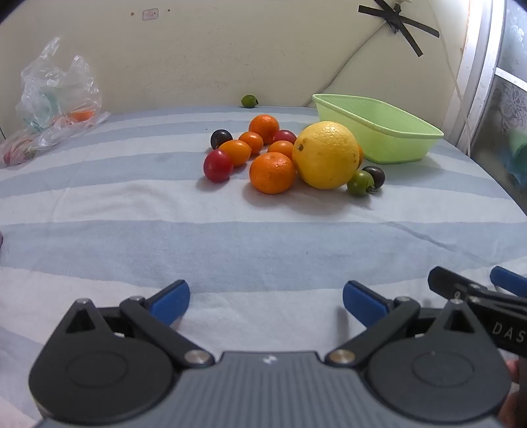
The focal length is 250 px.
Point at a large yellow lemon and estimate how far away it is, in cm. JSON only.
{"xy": [326, 156], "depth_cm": 19.7}
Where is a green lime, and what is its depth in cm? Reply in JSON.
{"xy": [249, 101], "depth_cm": 44.3}
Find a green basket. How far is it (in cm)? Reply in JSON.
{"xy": [390, 136], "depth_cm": 24.3}
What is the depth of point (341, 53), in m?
0.40
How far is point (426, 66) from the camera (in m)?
0.41
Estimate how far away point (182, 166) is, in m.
0.25
